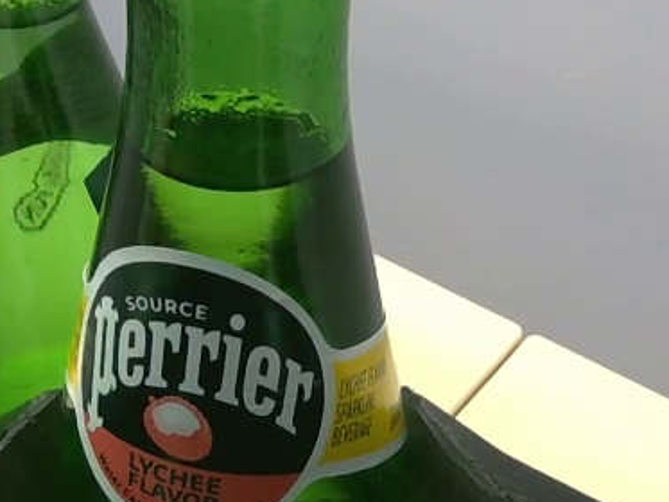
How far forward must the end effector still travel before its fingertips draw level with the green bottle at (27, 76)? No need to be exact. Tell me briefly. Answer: Looks like 5 centimetres.
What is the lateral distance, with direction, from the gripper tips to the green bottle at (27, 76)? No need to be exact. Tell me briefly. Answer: It's 4 centimetres to the left.
